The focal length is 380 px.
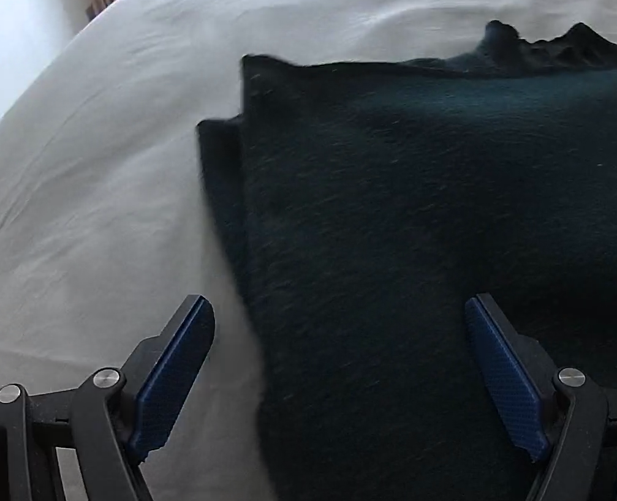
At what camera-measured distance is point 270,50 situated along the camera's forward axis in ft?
0.954

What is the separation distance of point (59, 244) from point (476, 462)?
0.228m

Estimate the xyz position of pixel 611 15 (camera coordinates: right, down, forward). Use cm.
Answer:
(41.4, -30.8, 30.9)

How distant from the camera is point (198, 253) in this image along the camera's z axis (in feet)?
0.567

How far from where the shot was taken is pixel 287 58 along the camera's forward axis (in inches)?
10.87

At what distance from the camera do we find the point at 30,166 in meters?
0.238

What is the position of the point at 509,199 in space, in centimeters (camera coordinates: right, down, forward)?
(7.6, -1.8, 12.7)

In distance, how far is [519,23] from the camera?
0.936ft

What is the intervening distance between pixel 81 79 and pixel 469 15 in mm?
422

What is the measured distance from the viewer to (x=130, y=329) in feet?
0.510

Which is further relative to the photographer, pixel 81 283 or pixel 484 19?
pixel 484 19

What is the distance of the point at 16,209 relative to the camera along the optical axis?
0.690ft

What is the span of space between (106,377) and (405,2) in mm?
432

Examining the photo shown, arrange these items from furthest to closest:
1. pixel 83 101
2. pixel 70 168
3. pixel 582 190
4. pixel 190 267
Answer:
pixel 83 101, pixel 70 168, pixel 190 267, pixel 582 190

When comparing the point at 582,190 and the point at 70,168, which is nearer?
the point at 582,190

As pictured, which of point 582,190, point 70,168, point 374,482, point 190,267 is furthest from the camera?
point 70,168

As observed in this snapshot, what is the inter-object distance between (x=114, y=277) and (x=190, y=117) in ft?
0.428

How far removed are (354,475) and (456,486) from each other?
2.8 cm

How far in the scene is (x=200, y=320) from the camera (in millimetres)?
110

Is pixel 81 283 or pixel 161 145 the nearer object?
pixel 81 283

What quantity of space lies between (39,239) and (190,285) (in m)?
0.121

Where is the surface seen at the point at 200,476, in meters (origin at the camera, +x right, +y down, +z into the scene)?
(-0.038, 0.079, 0.109)

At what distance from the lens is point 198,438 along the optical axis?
11.8 cm
